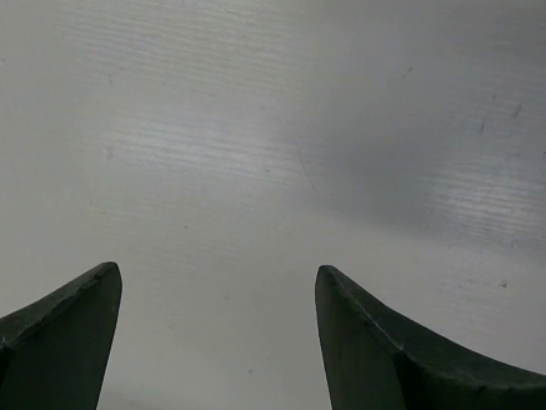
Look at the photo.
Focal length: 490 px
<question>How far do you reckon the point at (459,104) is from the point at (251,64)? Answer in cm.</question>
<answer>roughly 9.0 cm</answer>
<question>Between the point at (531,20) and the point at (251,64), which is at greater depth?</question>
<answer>The point at (251,64) is further away.</answer>
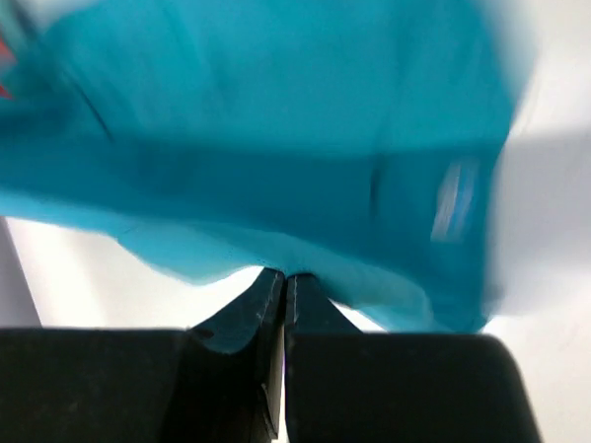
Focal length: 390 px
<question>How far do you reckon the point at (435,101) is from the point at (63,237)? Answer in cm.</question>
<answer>roughly 58.6 cm</answer>
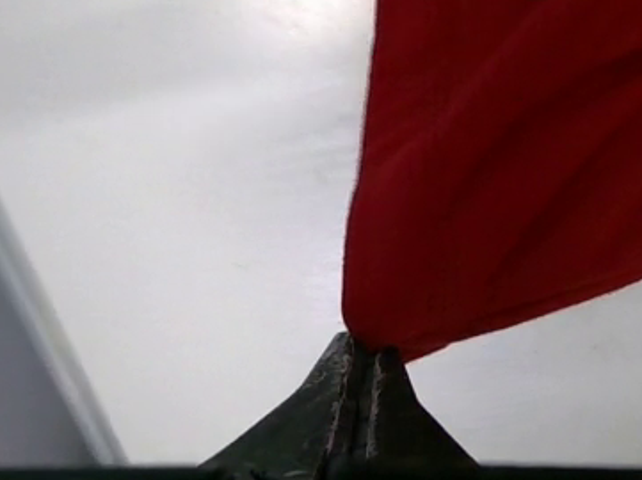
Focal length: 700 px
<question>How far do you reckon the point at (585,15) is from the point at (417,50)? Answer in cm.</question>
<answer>roughly 5.4 cm</answer>
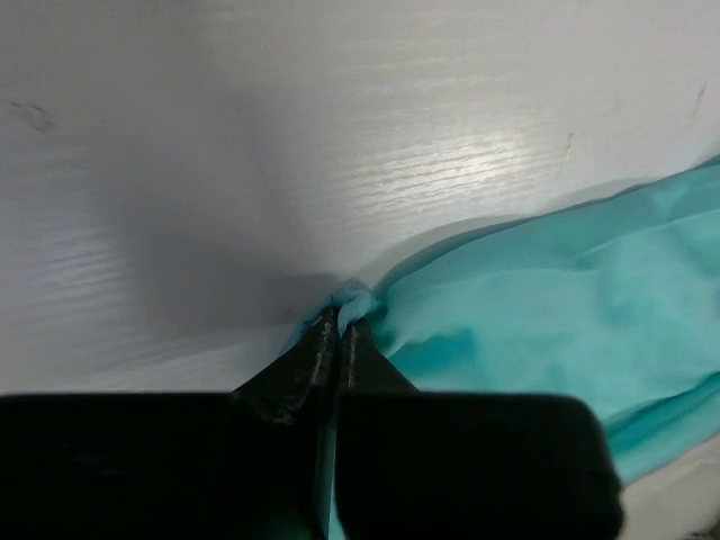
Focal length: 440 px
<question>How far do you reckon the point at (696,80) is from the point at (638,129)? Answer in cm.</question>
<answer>roughly 2.8 cm</answer>
